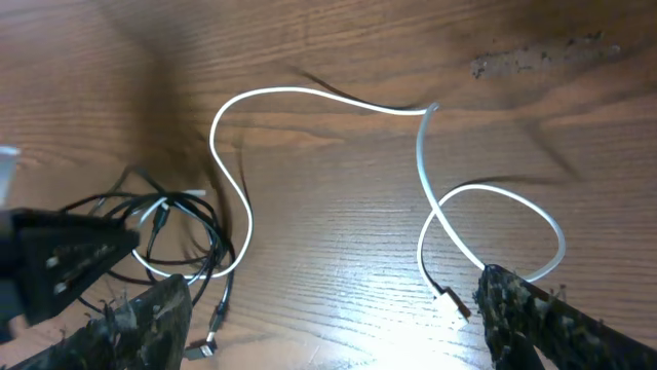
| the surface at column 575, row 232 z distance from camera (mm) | 214 |
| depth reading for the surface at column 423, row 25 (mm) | 242 |
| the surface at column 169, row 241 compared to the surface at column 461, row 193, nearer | surface at column 461, row 193 |
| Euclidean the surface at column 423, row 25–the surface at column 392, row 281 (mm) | 196 |
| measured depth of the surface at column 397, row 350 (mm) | 270 |
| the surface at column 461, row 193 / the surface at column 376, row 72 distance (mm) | 112 |
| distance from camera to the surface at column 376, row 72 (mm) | 259 |
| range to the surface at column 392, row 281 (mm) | 267 |
